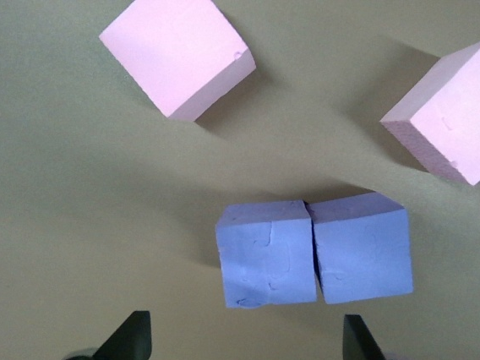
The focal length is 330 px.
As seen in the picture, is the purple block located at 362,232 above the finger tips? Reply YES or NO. YES.
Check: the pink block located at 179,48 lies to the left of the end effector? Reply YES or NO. YES
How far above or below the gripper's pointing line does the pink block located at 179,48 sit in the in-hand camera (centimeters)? Should be 15.0 cm up.
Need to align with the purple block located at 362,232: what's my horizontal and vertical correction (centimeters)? Jog 7.1 cm to the right and 4.1 cm up.
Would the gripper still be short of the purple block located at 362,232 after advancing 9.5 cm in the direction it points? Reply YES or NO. NO
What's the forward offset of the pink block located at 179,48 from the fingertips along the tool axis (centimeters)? Close to 3.5 cm.
